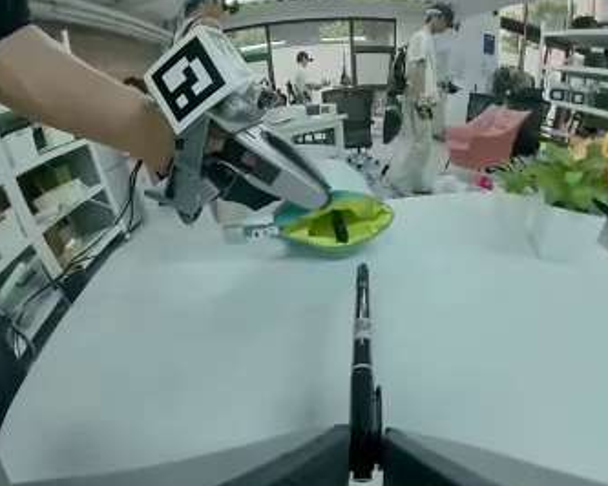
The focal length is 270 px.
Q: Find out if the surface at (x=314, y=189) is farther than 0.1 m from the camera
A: Yep.
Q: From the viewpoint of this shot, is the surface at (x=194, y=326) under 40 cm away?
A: Yep.
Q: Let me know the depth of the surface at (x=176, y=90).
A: 23.3 cm, roughly.
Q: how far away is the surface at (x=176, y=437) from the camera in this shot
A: 15.3 cm.
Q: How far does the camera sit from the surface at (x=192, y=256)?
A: Close to 37.7 cm.
